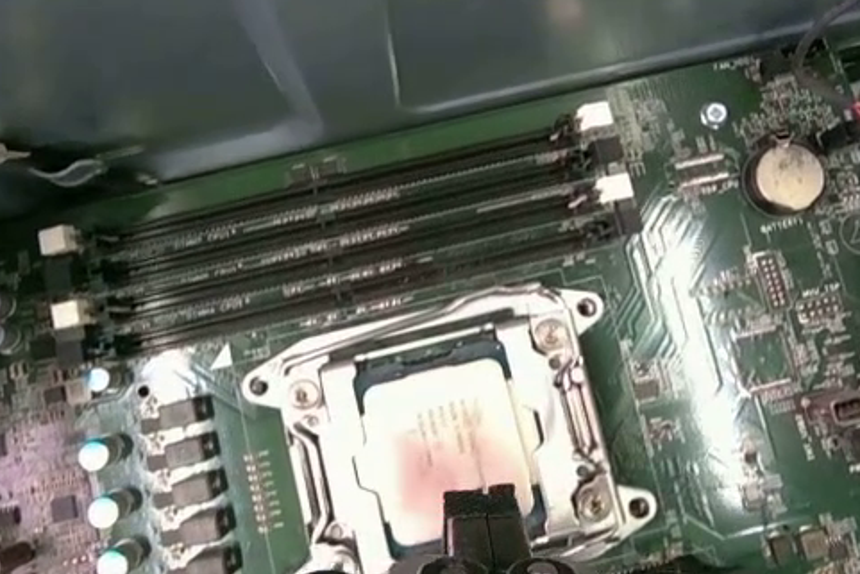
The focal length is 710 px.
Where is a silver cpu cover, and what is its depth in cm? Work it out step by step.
Location: (463, 396)
Opposite edges: (296, 487), (594, 409)
Apparent size = √((594 − 296)² + (487 − 409)²) = 308 px
True size ≈ 8.3 cm
Distance from the camera = focal length × true size / apparent size = 710 × 8.3 / 308 = 19.1 cm
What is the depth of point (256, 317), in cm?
19.8
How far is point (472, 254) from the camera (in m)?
0.201
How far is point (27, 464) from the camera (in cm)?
19.3
